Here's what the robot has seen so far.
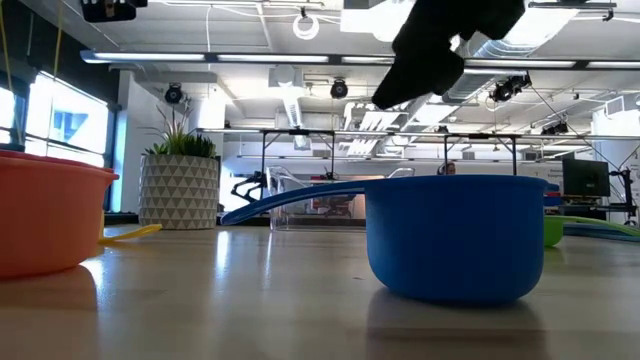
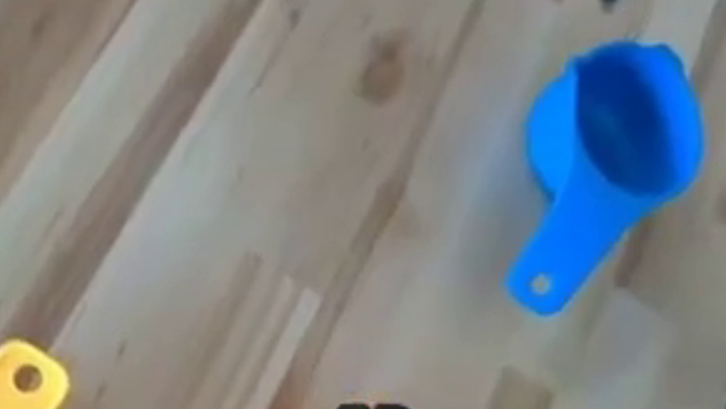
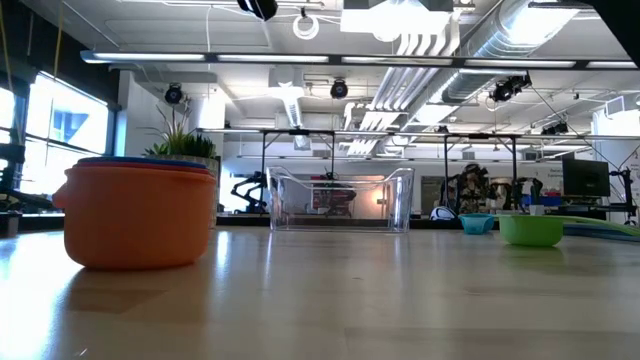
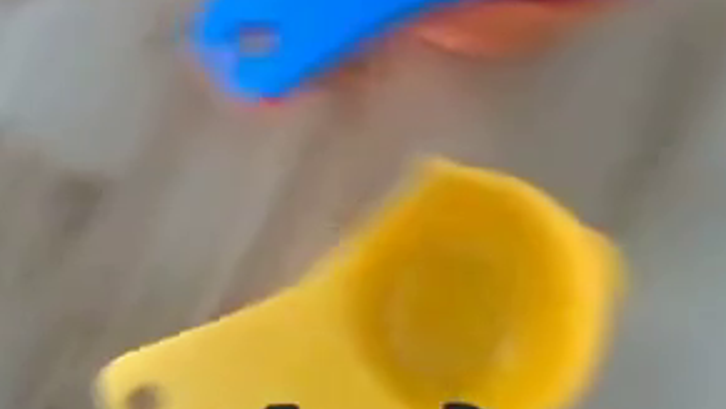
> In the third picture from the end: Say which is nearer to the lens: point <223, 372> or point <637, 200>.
point <223, 372>
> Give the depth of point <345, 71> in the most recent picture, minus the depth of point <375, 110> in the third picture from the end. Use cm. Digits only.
-12.3
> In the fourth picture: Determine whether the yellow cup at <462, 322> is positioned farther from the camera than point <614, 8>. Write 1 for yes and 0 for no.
0
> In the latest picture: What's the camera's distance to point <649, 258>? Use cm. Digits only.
27.4
